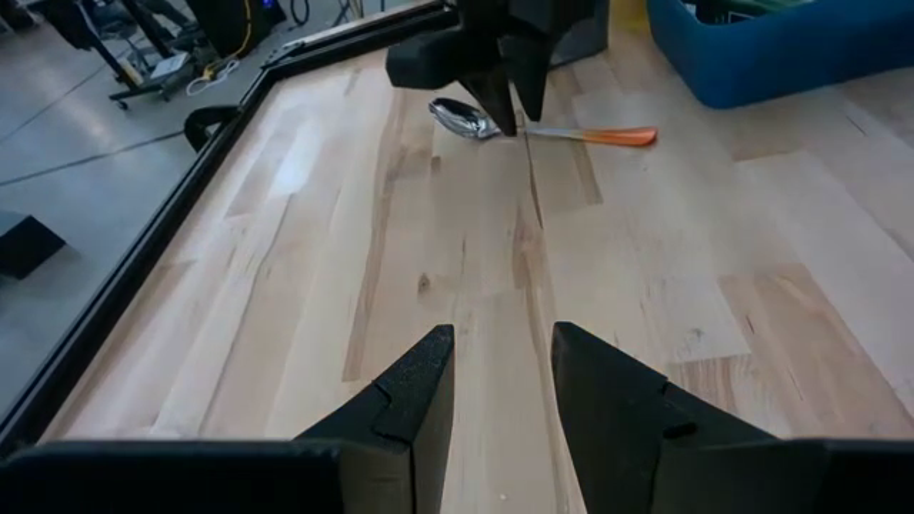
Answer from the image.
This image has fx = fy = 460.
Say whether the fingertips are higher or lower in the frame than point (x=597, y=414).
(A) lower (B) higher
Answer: B
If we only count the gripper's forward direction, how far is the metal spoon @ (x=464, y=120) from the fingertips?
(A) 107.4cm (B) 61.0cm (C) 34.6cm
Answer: C
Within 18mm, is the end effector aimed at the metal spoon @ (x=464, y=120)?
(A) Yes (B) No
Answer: B
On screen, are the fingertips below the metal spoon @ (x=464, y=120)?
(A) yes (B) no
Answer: A
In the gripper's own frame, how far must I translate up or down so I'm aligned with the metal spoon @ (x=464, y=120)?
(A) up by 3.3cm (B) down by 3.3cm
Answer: A
